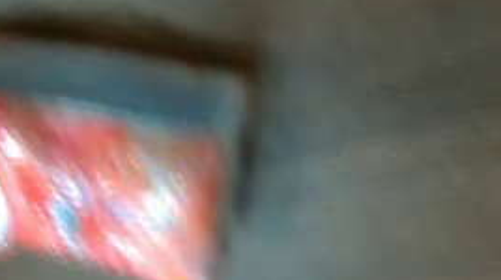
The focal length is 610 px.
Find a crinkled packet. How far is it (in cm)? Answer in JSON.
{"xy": [81, 135], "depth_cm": 12.3}
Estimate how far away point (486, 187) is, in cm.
13.5
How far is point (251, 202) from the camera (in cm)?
15.8
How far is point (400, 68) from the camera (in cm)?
12.6
